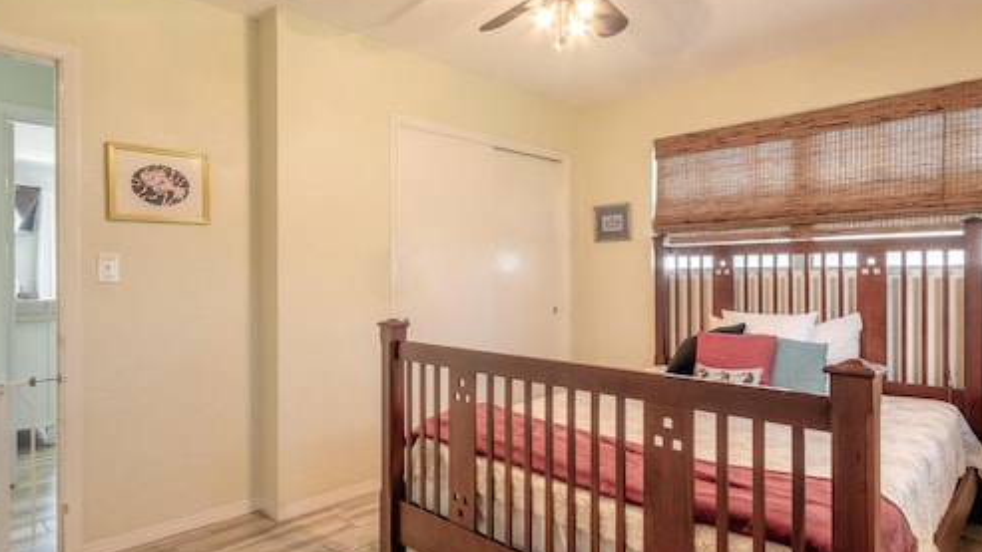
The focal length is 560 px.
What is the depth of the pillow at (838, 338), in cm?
278.9
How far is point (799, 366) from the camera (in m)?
2.50
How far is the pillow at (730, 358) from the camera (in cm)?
262.5
